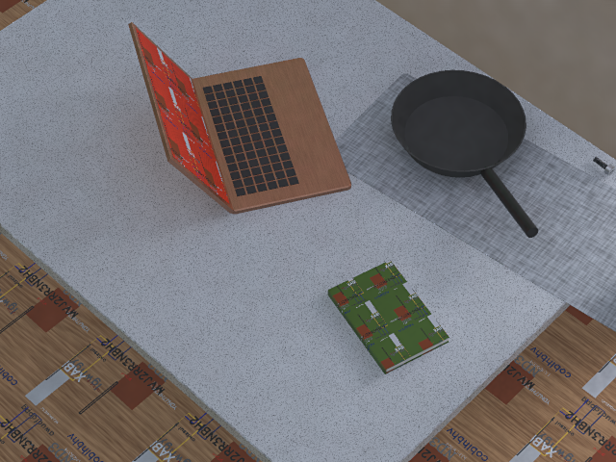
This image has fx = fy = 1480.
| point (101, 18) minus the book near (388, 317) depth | 0.42 metres |
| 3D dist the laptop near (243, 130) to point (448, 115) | 0.37 metres |
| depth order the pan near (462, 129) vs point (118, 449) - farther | Point (118, 449) |
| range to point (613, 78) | 3.03 metres |
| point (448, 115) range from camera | 2.68 metres |
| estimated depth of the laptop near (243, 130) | 2.64 metres |
